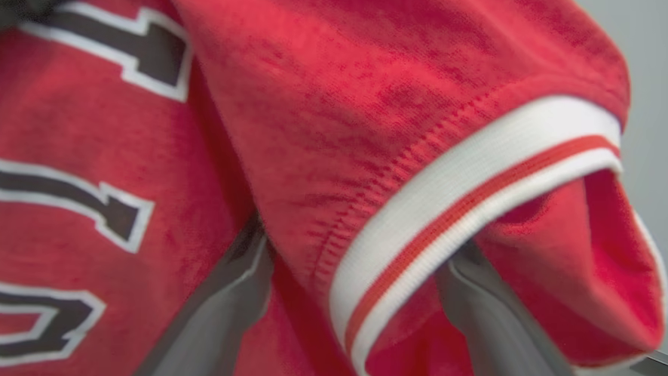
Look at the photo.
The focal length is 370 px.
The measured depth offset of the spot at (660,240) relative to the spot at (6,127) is 15.9 in.
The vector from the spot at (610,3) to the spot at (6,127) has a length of 21.8 in.
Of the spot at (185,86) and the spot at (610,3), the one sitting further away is the spot at (610,3).
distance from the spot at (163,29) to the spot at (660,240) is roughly 25.2 in
